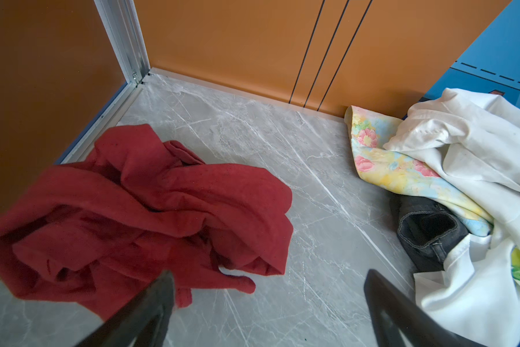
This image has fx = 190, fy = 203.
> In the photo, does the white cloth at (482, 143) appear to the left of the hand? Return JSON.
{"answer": false}
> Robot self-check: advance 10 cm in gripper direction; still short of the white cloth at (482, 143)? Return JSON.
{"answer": true}
